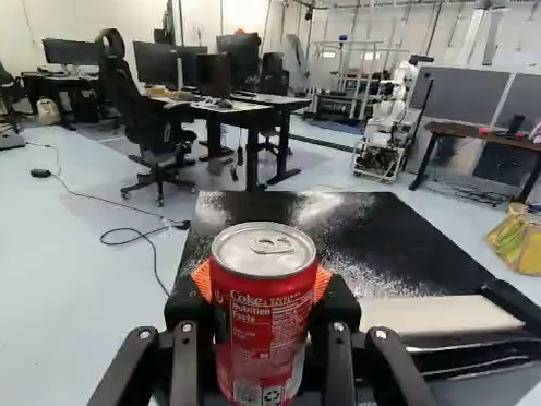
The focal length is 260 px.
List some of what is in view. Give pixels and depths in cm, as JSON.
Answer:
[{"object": "red can", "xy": [264, 326], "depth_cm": 12.4}]

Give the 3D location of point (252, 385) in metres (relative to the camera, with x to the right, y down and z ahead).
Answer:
(-0.010, 0.103, 0.140)

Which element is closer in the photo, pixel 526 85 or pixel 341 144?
pixel 526 85

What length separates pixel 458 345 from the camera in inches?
11.22

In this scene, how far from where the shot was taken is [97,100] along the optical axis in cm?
478.8

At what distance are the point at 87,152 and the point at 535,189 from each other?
4.96 metres

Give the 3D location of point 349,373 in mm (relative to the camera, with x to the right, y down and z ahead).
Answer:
(32, 69, 101)

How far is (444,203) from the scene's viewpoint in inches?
105.41

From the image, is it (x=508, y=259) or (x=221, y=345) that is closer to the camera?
(x=221, y=345)

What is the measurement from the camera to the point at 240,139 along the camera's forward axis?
420.4cm

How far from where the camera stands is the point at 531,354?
29.1 cm

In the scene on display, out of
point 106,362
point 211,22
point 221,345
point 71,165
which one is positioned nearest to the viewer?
point 221,345

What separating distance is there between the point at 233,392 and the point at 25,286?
1.70 meters

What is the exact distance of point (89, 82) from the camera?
13.392 feet

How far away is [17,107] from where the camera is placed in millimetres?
4625

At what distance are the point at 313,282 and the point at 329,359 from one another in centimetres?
3.7

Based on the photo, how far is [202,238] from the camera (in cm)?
43.4

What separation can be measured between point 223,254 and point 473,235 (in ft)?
8.59
